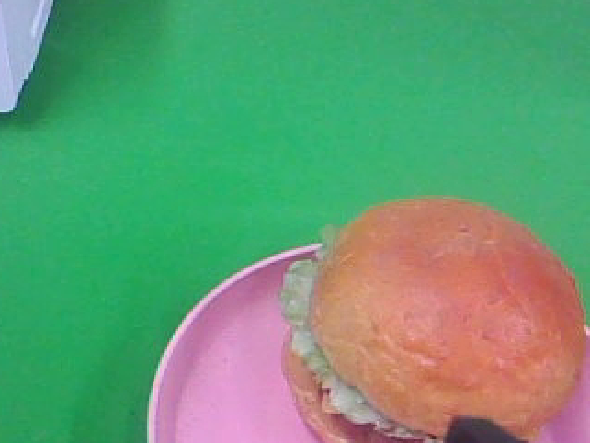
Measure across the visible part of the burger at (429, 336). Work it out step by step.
True size ≈ 12.3 cm
Opposite edges: (303, 421), (554, 254)
Size in the image = √((554 − 303)² + (421 − 254)²) = 301 px
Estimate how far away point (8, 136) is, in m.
0.53
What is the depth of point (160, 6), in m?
0.62
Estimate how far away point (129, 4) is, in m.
0.62
